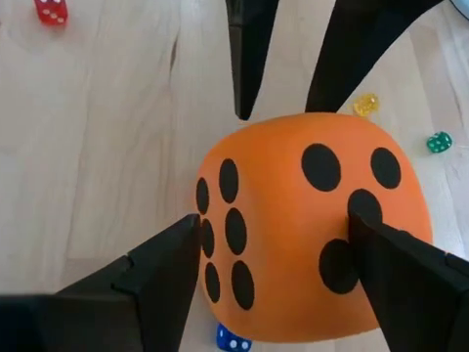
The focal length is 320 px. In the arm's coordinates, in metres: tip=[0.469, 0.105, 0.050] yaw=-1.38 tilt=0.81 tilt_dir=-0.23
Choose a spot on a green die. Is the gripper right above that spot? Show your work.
Green die: at (439, 142)
Going straight down, the gripper lands at: (280, 229)
Offset right in the picture: about 0.184 m
Offset up in the picture: about 0.098 m
Picture right, in the arm's axes = (cos(yaw), sin(yaw)) = (cos(-1.38), sin(-1.38)) = (0.190, -0.982)
Picture up, in the arm's axes = (-sin(yaw), cos(yaw)) = (0.982, 0.190)
Move = offset right * picture right + offset up * picture up = 0.184 * (0.190, -0.982) + 0.098 * (0.982, 0.190) = (0.131, -0.162) m
Target = tip + move = (0.469, 0.105) + (0.131, -0.162) = (0.600, -0.057) m
Length of the move = sqrt(0.131^2 + (-0.162)^2) = 0.208 m
Lined up (within 0.02 m)? 0.208 >= 0.02, so no
